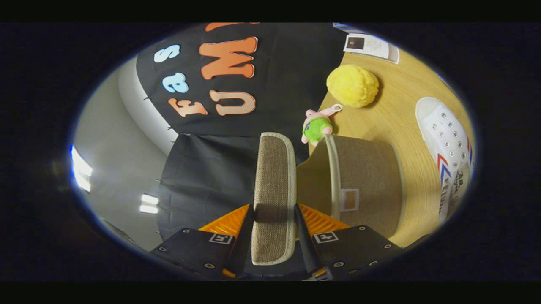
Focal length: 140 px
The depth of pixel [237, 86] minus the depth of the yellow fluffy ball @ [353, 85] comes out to 465 mm.
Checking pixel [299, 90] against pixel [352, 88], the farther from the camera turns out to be pixel [299, 90].
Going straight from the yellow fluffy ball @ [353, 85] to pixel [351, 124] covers 189 mm.
